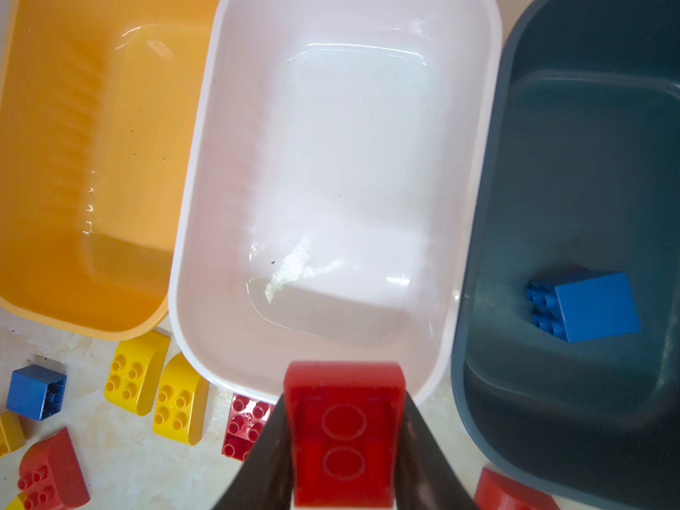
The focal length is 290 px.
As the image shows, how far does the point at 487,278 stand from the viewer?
20.3 cm

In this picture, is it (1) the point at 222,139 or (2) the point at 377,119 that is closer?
(1) the point at 222,139

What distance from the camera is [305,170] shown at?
0.223m

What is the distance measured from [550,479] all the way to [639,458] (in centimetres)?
7.5

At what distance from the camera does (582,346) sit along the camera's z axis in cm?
19.4

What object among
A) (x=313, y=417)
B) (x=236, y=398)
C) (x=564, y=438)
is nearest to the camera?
(x=313, y=417)

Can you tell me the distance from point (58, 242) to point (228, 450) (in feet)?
0.700

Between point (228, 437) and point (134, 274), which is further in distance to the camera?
point (134, 274)

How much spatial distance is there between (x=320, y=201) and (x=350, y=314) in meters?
0.085

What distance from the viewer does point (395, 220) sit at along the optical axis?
213 millimetres

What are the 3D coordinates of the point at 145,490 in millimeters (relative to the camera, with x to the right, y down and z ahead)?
(-168, 189, 255)

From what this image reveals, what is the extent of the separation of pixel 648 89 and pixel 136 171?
39.2cm

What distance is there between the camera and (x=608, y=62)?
180mm

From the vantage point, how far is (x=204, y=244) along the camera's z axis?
0.185 metres

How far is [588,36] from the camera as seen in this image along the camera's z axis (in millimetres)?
165

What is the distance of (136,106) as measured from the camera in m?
0.250

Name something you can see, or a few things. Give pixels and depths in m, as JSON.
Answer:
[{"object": "blue brick", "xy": [592, 307], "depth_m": 0.164}, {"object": "red brick", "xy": [344, 436], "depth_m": 0.081}, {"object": "white bin", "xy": [329, 154], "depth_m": 0.220}]

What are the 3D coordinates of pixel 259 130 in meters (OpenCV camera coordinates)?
(-0.063, -0.092, 0.221)
